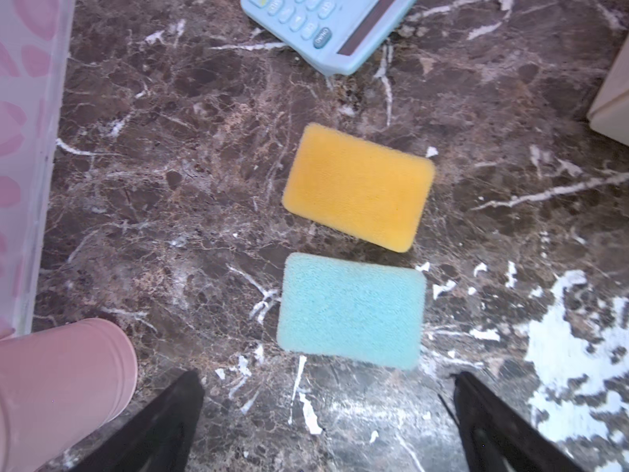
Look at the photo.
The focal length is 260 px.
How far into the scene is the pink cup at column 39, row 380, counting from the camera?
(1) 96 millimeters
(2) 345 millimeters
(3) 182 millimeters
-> (3)
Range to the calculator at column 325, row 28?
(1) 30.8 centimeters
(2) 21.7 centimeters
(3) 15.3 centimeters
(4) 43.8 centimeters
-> (2)
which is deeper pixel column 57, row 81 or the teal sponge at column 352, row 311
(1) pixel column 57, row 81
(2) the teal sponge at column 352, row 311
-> (1)
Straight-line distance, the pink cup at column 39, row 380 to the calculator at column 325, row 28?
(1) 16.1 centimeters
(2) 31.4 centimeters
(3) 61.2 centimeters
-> (2)
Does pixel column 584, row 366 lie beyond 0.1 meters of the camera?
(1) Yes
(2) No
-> (1)
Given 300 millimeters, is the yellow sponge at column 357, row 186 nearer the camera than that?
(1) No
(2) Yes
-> (2)
